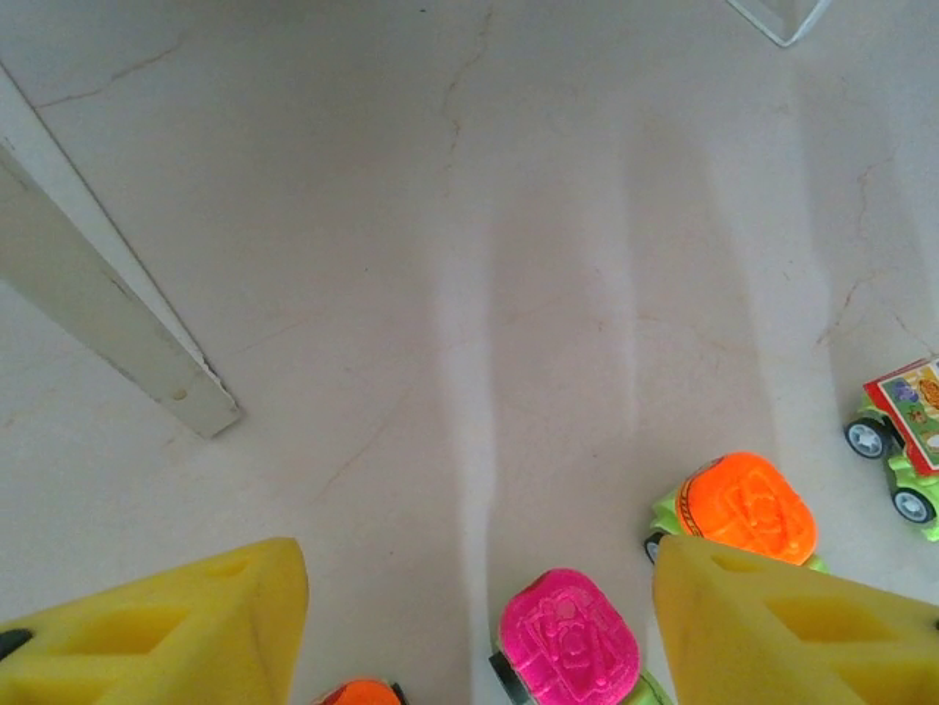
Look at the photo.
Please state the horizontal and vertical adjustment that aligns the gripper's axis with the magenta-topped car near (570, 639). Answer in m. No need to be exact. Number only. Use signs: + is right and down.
(0.02, 0.04)

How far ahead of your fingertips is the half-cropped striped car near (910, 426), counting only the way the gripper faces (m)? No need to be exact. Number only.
0.07

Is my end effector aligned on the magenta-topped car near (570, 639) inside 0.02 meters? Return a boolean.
False

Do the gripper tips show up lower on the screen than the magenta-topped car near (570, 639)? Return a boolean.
False

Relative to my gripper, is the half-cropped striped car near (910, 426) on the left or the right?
right

